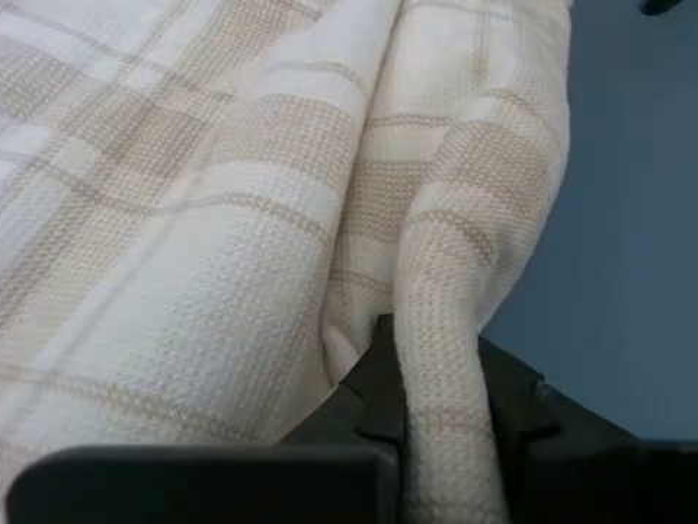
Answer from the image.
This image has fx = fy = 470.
Could you estimate how far the surface at [390, 156] is from the camera?
A. 12 centimeters
B. 23 centimeters
C. 6 centimeters
=> A
How far from the camera would you say the surface at [498, 489] is?
A. 6 centimeters
B. 17 centimeters
C. 10 centimeters
=> A
Tell me the distance from the camera to the surface at [361, 424].
A. 10 centimeters
B. 27 centimeters
C. 6 centimeters
D. 17 centimeters
=> C
how far away is the surface at [434, 315] from the camera in this shot
A. 3 centimeters
B. 5 centimeters
C. 8 centimeters
D. 2 centimeters
=> C
Between the surface at [492, 469] and the surface at [434, 315], what's the distance? Round it.
=> 3 centimeters.
